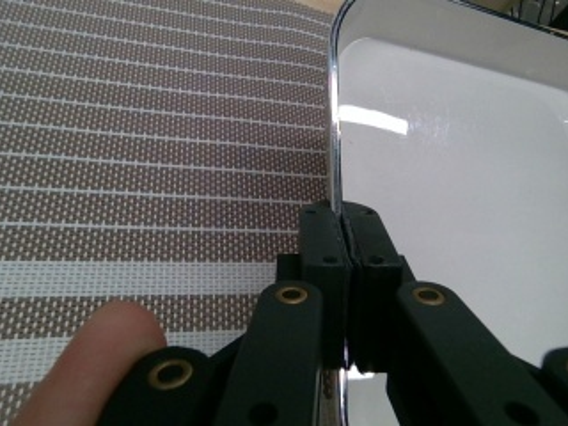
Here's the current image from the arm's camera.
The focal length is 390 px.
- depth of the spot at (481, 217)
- 14.7 cm.
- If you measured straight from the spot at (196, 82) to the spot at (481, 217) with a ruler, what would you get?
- 13.2 cm.
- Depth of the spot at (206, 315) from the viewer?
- 12.4 cm.
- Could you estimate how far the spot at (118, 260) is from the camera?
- 12.5 cm.
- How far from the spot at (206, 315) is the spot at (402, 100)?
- 11.5 cm.
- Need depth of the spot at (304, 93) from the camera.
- 18.4 cm.
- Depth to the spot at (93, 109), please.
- 14.9 cm.
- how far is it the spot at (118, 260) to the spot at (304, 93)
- 11.2 cm.
